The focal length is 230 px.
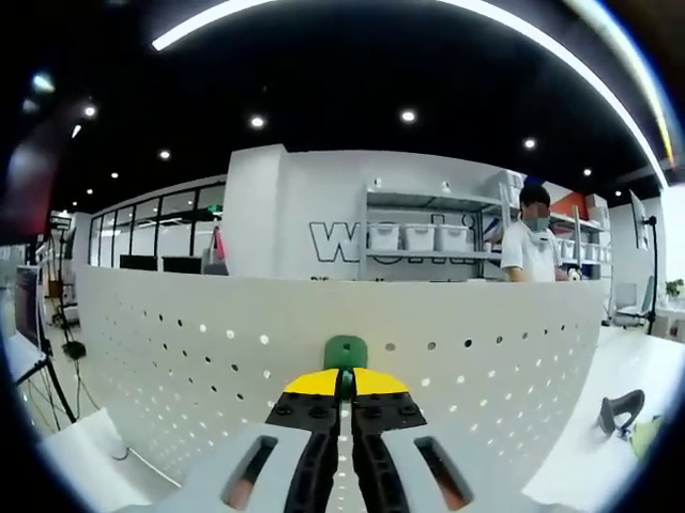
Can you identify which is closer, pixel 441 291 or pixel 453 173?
pixel 441 291

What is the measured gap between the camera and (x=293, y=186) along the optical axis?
102.35 inches

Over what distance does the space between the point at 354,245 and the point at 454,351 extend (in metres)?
2.44

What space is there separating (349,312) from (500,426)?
17.1 centimetres

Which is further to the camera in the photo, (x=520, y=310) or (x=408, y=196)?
(x=408, y=196)

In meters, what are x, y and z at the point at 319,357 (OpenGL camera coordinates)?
(-0.016, -0.057, -0.129)

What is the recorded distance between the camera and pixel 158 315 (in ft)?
0.45

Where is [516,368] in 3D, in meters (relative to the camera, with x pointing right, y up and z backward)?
(0.128, -0.078, -0.120)

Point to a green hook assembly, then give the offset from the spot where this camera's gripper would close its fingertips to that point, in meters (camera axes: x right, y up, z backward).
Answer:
[345, 353], offset (-0.012, 0.005, 0.006)

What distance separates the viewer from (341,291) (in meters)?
0.13

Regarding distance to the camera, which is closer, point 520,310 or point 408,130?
point 520,310

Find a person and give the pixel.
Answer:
[530, 247]

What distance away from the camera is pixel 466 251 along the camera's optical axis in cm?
195.2

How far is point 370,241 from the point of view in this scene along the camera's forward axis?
204.6cm

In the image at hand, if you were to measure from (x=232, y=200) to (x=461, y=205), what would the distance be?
265.3cm

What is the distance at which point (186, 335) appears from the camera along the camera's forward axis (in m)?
0.14

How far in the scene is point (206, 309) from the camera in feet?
0.44

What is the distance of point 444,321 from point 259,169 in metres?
2.75

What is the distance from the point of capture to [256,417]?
132 millimetres
